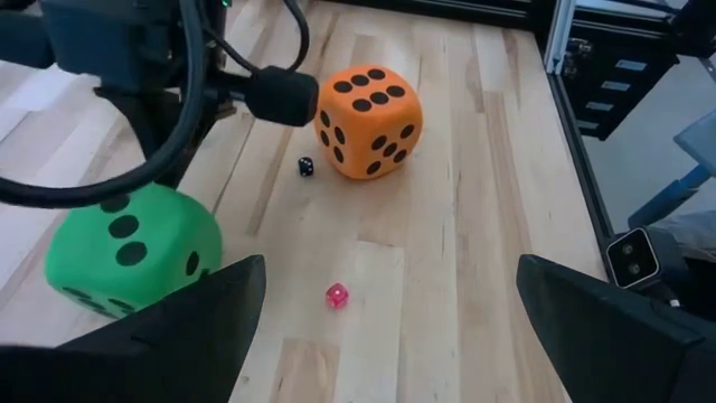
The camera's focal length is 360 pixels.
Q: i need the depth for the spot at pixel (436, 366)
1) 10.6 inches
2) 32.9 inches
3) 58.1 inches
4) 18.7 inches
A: 1
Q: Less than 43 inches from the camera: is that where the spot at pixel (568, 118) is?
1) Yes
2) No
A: 1
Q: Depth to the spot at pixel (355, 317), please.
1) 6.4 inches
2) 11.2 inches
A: 2
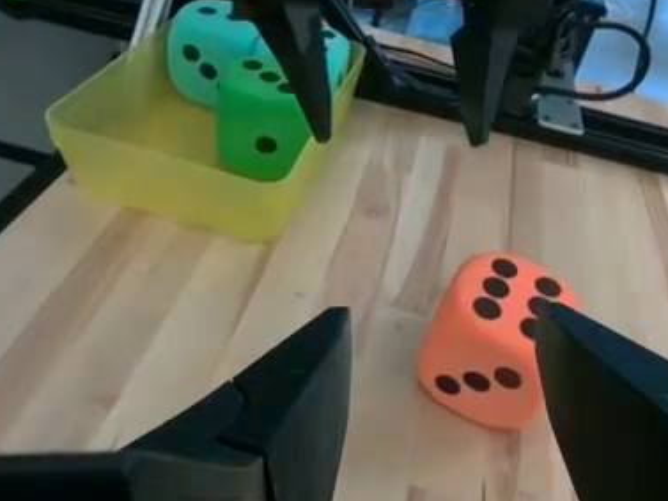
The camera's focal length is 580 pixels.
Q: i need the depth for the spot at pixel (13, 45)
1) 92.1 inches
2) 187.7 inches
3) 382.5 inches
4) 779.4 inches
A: 1
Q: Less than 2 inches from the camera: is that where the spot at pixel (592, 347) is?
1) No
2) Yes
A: 1
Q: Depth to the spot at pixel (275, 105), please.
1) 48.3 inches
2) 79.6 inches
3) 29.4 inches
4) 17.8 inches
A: 4
